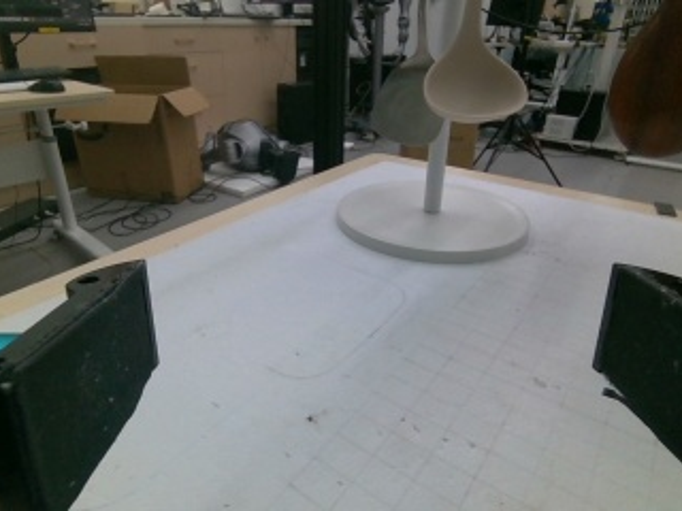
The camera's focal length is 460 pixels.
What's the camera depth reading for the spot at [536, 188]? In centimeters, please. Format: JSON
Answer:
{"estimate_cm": 67}
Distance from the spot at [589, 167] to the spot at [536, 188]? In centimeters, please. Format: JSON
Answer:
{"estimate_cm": 275}
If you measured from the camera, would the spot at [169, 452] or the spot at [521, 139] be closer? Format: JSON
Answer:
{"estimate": "spot at [169, 452]"}
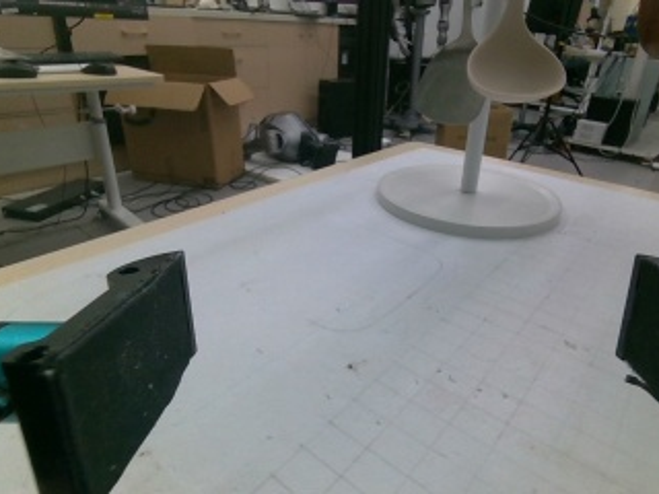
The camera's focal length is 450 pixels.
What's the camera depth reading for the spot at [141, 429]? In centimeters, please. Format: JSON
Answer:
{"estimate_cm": 7}
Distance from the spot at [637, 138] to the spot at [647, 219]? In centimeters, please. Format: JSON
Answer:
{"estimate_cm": 362}
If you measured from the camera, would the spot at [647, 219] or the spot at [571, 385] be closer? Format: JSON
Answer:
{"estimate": "spot at [571, 385]"}
